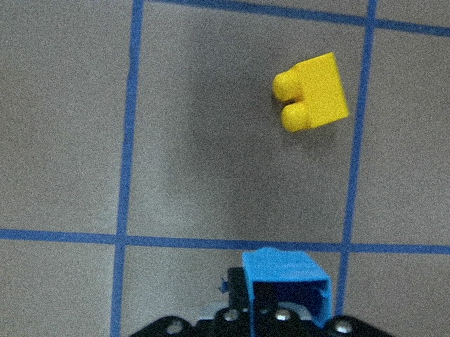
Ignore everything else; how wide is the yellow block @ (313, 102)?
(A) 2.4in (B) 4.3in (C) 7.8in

A

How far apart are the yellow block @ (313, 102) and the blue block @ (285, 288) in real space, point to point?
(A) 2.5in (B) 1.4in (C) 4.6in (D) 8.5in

D

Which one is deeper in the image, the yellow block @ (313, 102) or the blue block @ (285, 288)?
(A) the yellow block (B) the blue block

A

